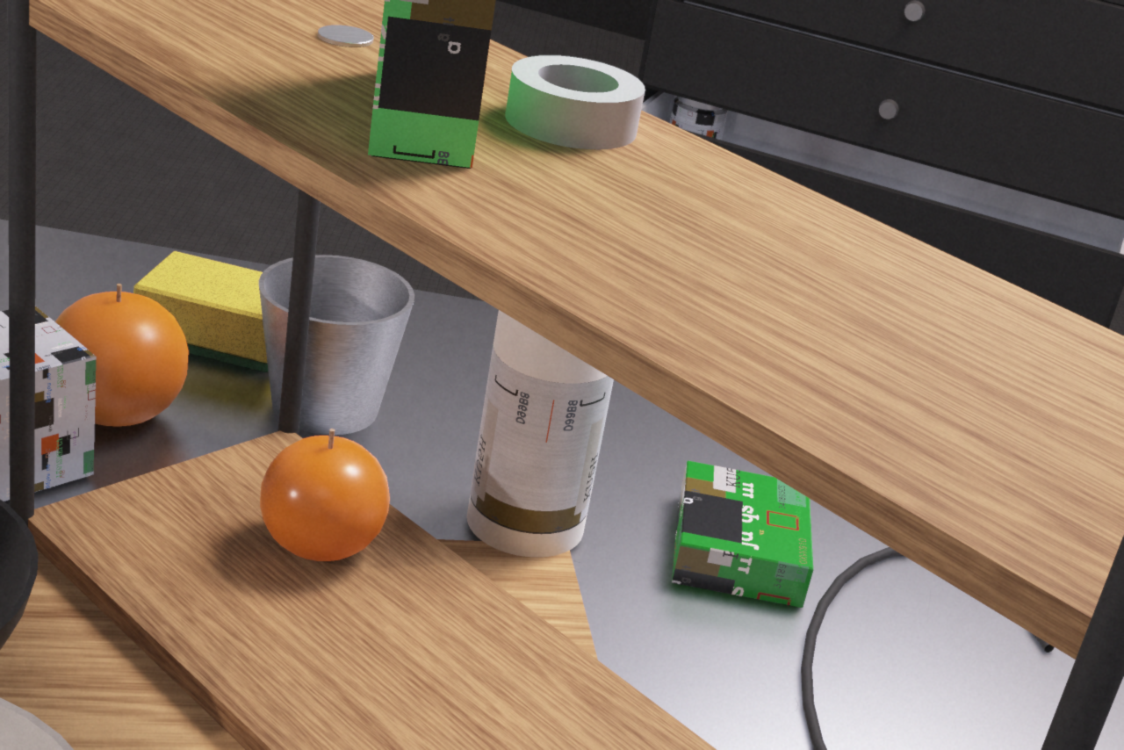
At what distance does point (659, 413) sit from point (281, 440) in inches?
9.91

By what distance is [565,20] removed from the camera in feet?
13.755

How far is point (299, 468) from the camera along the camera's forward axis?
0.781 m

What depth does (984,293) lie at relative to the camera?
55.8 cm

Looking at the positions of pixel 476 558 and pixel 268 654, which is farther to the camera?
pixel 476 558

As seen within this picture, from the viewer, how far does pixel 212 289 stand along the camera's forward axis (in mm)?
997

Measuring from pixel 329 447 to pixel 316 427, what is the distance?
15.1cm

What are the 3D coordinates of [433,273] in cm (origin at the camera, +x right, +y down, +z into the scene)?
(-21.7, -17.1, 273.9)

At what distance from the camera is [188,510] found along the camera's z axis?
0.829 m

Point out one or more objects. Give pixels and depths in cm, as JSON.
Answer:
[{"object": "bottle", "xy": [536, 444], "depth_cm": 83.0}, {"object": "sponge", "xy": [212, 307], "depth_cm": 98.1}]

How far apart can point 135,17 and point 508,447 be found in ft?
0.945

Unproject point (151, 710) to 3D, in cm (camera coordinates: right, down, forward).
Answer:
(-18.0, 14.7, 71.4)

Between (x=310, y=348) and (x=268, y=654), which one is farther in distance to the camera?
(x=310, y=348)

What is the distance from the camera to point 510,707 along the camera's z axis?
2.409 feet

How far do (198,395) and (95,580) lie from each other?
20.9 cm

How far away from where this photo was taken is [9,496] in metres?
0.832

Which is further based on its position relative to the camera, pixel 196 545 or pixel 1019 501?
pixel 196 545

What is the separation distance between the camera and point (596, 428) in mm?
841
